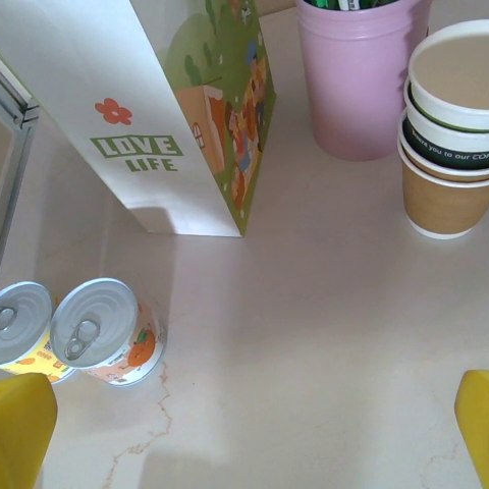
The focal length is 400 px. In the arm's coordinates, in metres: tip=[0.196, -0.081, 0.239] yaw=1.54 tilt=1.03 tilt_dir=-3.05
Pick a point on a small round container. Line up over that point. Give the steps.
Small round container: at (10, 331)
Where the gripper would land: (321, 464)
Error right in the picture ≈ -0.240 m
Error up in the picture ≈ 0.097 m
Picture right, in the arm's axes = (cos(yaw), sin(yaw)) = (cos(1.54), sin(1.54)) = (0.031, 1.000)
Picture up, in the arm's axes = (-sin(yaw), cos(yaw)) = (-1.000, 0.031)
Move = error right × picture right + error up × picture up = -0.240 × (0.031, 1.000) + 0.097 × (-1.000, 0.031) = (-0.104, -0.237) m
Target = tip + move = (0.196, -0.081) + (-0.104, -0.237) = (0.092, -0.318) m
Length of the move = √((-0.104)² + (-0.237)²) = 0.259 m
Lined up already (within 0.02 m)? 0.259 ≥ 0.02, so no
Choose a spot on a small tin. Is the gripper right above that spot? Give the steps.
Small tin: at (106, 331)
Where the gripper would land: (321, 464)
Error right in the picture ≈ -0.152 m
Error up in the picture ≈ 0.089 m
Picture right, in the arm's axes = (cos(yaw), sin(yaw)) = (cos(1.54), sin(1.54)) = (0.031, 1.000)
Picture up, in the arm's axes = (-sin(yaw), cos(yaw)) = (-1.000, 0.031)
Move = error right × picture right + error up × picture up = -0.152 × (0.031, 1.000) + 0.089 × (-1.000, 0.031) = (-0.094, -0.149) m
Target = tip + move = (0.196, -0.081) + (-0.094, -0.149) = (0.102, -0.230) m
Length of the move = √((-0.094)² + (-0.149)²) = 0.176 m
Lined up (within 0.02 m)? 0.176 ≥ 0.02, so no
